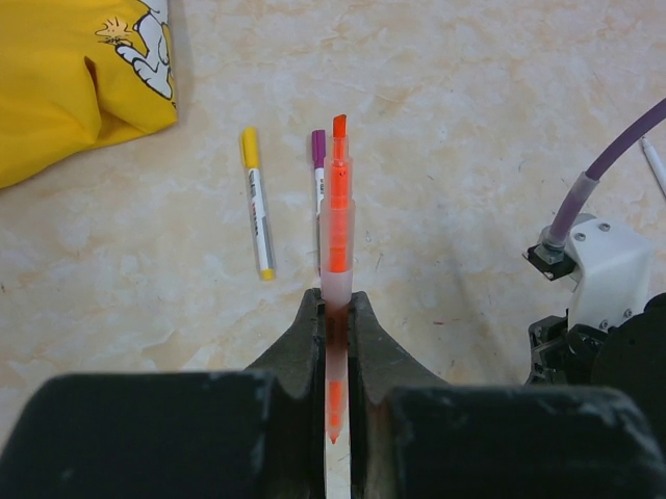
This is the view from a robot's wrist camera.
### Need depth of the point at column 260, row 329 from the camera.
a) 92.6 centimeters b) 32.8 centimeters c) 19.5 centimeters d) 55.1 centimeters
b

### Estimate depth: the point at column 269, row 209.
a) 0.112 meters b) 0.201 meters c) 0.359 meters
c

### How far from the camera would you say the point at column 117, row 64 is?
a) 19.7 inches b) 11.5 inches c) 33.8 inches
b

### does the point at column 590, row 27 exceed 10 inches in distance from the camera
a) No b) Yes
b

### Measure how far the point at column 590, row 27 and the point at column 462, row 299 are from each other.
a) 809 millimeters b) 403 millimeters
b

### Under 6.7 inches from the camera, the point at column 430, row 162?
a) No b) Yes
a

